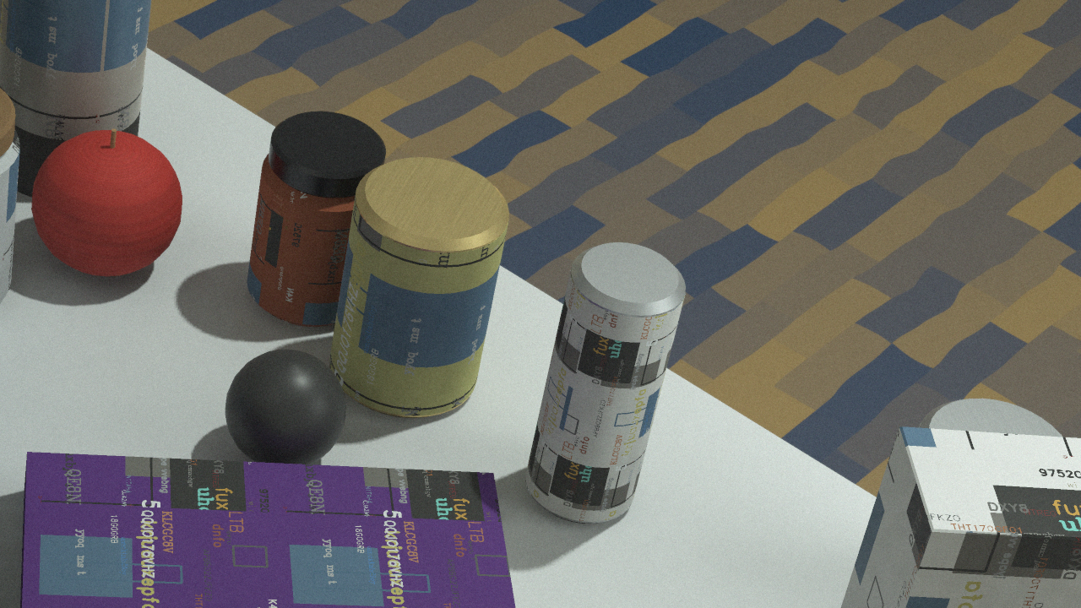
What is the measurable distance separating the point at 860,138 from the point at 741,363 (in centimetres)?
44.7

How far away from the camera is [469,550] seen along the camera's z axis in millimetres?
1255

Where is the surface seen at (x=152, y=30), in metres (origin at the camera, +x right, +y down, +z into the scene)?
(-0.407, -0.287, 2.909)

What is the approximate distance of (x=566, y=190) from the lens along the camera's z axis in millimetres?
2805

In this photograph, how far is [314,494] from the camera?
1267 millimetres

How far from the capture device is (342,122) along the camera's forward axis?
137.9cm

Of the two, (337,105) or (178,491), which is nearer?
(178,491)

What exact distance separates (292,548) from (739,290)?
1520 mm

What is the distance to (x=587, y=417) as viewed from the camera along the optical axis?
1276mm

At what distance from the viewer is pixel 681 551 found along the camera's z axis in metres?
1.316

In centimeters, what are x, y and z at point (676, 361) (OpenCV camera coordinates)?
(12.9, 5.4, 261.3)

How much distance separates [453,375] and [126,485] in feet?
0.592

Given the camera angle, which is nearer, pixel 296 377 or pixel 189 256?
pixel 296 377

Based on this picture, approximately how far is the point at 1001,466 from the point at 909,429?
0.038 metres

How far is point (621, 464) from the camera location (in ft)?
4.251

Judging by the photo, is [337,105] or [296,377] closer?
[296,377]

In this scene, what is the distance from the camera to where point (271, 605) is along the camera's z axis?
47.46 inches
